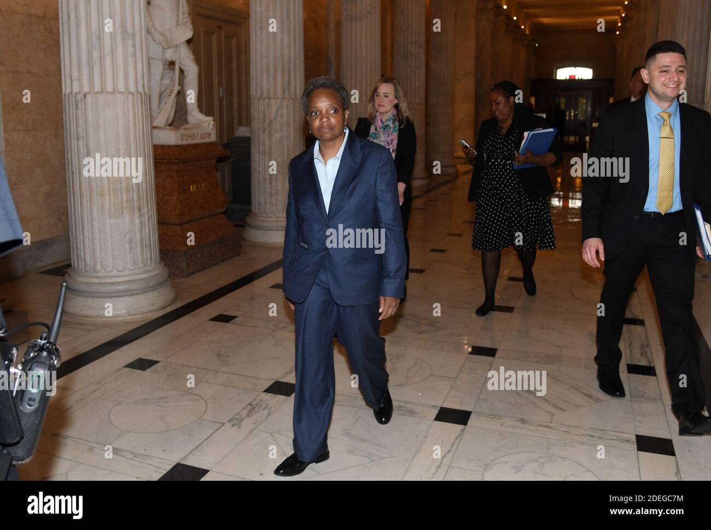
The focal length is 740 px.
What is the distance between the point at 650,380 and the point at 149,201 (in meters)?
4.02

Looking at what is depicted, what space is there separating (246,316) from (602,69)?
111ft

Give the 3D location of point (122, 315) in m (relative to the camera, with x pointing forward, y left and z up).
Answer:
(5.87, 1.86, -0.40)

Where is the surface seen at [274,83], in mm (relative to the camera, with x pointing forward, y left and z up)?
(8781, 962, 2165)

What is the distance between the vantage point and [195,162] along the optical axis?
7750 mm

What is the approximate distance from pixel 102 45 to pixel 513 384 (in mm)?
3895

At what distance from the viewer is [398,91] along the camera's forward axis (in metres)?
5.31

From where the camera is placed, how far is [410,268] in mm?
7875

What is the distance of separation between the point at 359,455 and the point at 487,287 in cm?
279

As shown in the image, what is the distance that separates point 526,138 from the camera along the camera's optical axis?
5379 millimetres

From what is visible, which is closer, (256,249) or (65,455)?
(65,455)

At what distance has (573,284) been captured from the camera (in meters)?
7.08

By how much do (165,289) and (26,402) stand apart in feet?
14.1

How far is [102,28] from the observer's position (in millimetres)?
5543

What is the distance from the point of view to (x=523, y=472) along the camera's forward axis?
3432 mm

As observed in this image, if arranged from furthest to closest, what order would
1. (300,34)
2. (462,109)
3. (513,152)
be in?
1. (462,109)
2. (300,34)
3. (513,152)

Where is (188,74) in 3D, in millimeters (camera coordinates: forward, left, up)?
(7977, 1803, 2067)

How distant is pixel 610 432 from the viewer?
3861 mm

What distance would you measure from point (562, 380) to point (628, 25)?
23.0 m

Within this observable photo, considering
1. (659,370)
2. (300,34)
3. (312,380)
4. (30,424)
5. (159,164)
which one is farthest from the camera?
(300,34)

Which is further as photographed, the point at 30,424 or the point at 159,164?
the point at 159,164

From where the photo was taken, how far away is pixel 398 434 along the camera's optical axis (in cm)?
385

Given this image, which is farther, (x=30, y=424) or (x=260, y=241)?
(x=260, y=241)
